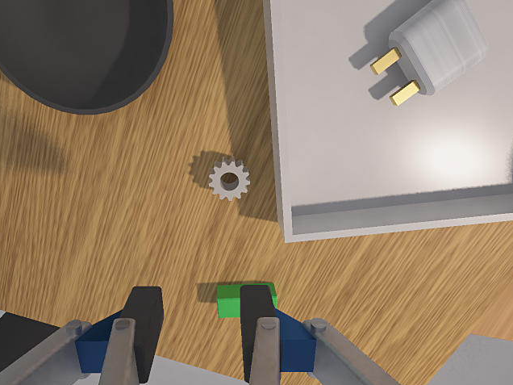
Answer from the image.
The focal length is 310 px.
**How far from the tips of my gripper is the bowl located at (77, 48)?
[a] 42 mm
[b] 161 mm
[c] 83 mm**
[b]

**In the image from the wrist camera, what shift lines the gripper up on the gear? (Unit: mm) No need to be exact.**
Right: 12 mm; up: 12 mm.

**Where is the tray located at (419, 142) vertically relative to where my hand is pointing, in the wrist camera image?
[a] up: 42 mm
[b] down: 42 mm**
[a]

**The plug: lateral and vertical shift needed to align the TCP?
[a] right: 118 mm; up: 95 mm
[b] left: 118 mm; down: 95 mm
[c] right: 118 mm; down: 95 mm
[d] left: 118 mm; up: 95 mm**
[a]

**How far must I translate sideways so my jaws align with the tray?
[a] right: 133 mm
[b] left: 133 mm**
[a]

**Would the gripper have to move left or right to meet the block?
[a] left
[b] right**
[b]

